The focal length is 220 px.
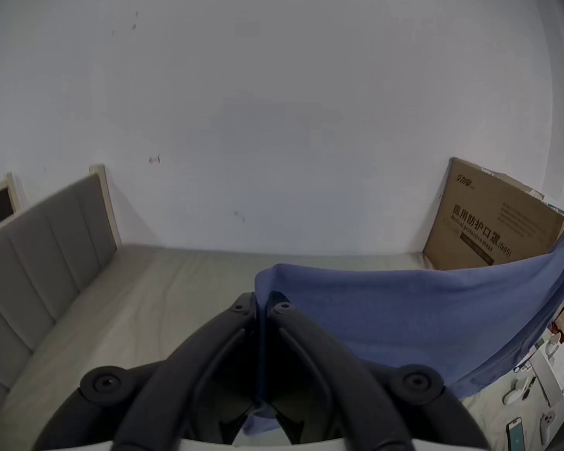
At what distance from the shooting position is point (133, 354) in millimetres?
426

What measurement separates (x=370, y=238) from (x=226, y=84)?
0.83 meters

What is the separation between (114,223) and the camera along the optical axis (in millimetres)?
793

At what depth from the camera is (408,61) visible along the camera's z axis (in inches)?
22.92

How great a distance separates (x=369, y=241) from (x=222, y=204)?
0.65m

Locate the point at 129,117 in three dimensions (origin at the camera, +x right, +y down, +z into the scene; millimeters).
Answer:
(-564, -396, 613)

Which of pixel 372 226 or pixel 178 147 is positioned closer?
pixel 178 147

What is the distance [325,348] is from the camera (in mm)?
67

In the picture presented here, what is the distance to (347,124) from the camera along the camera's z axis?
699 mm

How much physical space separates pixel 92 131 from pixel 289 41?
843 mm

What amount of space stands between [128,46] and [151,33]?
0.11 metres

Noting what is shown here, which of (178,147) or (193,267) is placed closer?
(178,147)

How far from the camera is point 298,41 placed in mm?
551

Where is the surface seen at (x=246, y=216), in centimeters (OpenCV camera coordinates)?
(-13.7, -3.6, 83.5)

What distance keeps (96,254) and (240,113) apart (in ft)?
2.55

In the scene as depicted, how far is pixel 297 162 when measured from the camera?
0.75m

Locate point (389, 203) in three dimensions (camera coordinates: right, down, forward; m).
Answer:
(0.454, -0.085, 0.857)

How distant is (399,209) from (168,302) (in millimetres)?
959

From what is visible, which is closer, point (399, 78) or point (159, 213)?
point (399, 78)

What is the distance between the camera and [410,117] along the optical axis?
2.272 feet

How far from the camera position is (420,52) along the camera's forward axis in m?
0.56
